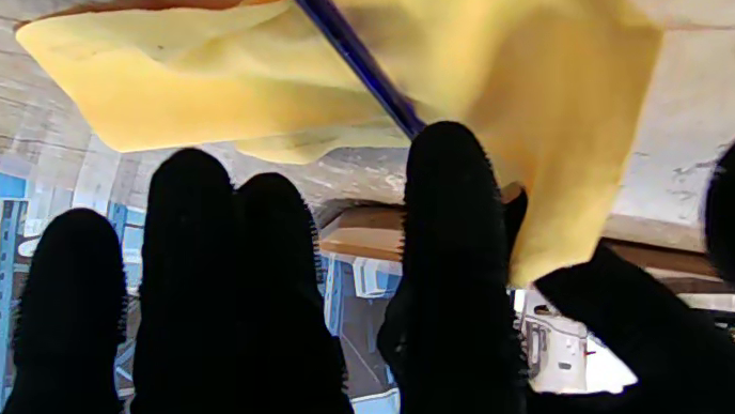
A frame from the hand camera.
lens-to-pixel (253, 73) distance - 0.155 m
depth order pixel (71, 165) vs pixel (716, 117) - farther - Pixel (71, 165)
estimated depth of pixel (91, 182) - 0.397 m
3D distance between pixel (274, 44) and pixel (253, 73) - 0.019 m
pixel (8, 96) z-depth - 0.219 m
depth of pixel (274, 44) - 0.138 m
straight-line distance pixel (91, 182) to pixel (716, 117) - 0.371 m
